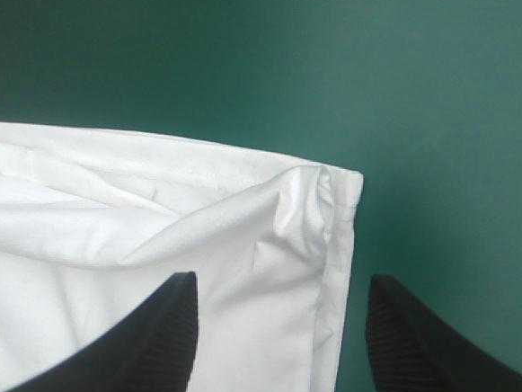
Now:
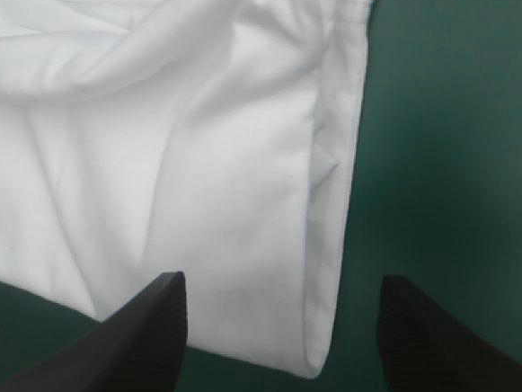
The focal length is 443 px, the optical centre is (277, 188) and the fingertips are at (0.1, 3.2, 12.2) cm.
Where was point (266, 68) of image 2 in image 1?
[283, 273]
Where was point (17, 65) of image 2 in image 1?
[60, 235]
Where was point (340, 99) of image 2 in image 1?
[332, 275]
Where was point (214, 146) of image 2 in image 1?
[235, 327]
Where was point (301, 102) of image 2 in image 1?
[307, 297]
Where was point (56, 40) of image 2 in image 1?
[97, 217]
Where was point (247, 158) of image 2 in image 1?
[264, 337]
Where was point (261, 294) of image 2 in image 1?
out of view
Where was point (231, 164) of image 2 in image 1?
[251, 340]
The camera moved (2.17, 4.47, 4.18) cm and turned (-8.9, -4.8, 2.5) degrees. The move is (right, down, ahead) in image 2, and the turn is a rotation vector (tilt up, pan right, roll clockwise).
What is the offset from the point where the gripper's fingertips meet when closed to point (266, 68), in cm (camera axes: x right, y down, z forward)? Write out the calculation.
In image 1: (283, 273)
Lens distortion: small
With the camera's turn undone = (283, 273) rotated by (8.9, 4.8, -2.5) degrees = (322, 202)
Disparity in y = 202 - 68 = 134 px
Pixels from centre = 202 - 188 = 14 px
Depth = (focal length · move down - pixels from centre · move ahead) / disparity = (443 · 4.47 - 14 · 4.18) / 134 = (1980.21 - 58.52) / 134 = 1921.69 / 134 = 14.3 cm
Right of the camera = (x - centre x) · depth / focal length = (266 - 277) · 14.3 / 443 = -0.4 cm
Down from the camera = (y - centre y) · depth / focal length = (68 - 188) · 14.3 / 443 = -3.9 cm
Offset = (right, down, depth) - fingertips = (-0.4, -3.9, 14.3) - (0.1, 3.2, 12.2) = (-0.5, -7.1, 2.1) cm
Between the fingers? no
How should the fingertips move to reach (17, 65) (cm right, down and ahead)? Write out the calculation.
In image 1: (60, 235)
Lens distortion: small
With the camera's turn undone = (60, 235) rotated by (8.9, 4.8, -2.5) degrees = (106, 174)
Disparity in y = 174 - 65 = 109 px
Pixels from centre = 174 - 188 = -14 px
Depth = (focal length · move down - pixels from centre · move ahead) / disparity = (443 · 4.47 - (-14) · 4.18) / 109 = (1980.21 - (-58.52)) / 109 = 2038.73 / 109 = 18.7 cm
Right of the camera = (x - centre x) · depth / focal length = (17 - 277) · 18.7 / 443 = -11.0 cm
Down from the camera = (y - centre y) · depth / focal length = (65 - 188) · 18.7 / 443 = -5.2 cm
Offset = (right, down, depth) - fingertips = (-11.0, -5.2, 18.7) - (0.1, 3.2, 12.2) = (-11.1, -8.4, 6.5) cm
Between the fingers? no
